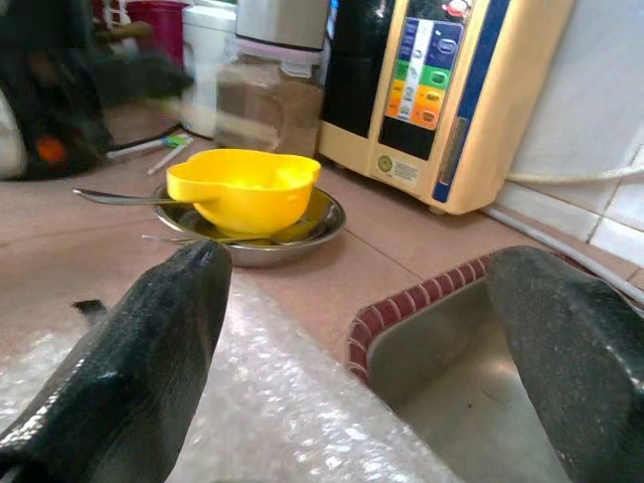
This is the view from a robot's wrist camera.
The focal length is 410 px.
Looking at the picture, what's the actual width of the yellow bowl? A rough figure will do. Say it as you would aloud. one hundred nine millimetres
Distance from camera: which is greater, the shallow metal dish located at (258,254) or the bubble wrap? the shallow metal dish
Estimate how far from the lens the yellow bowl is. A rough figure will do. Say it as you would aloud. three hundred one millimetres
